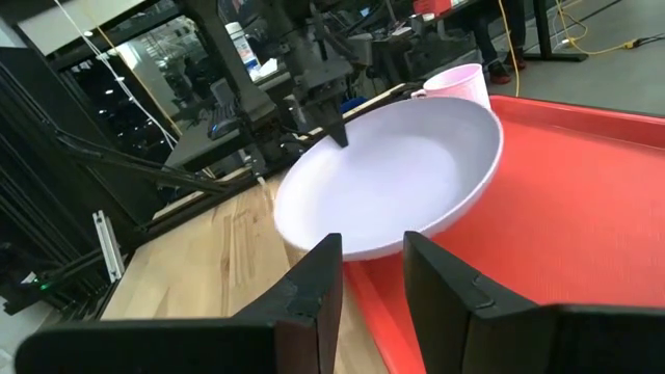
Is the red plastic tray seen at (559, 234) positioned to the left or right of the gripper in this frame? right
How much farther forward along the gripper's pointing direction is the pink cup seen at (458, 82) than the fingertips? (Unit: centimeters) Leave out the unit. 40
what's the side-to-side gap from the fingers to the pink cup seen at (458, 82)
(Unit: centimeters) 16 to the right
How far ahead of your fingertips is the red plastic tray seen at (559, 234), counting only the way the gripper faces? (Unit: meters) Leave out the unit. 0.17
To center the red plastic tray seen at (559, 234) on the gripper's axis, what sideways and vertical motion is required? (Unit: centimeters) 19 to the right and 9 down
